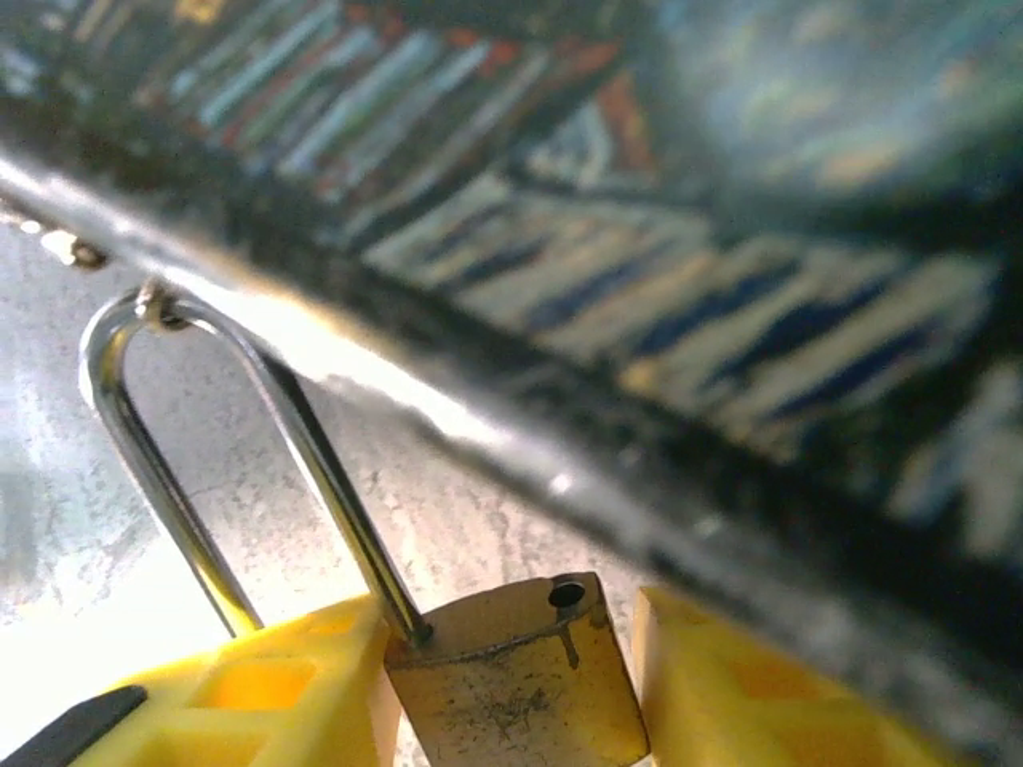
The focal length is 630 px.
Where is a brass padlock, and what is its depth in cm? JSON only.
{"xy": [517, 683], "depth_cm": 7.7}
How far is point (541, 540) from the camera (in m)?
0.11
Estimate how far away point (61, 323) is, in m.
0.16
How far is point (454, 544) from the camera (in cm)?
11.1
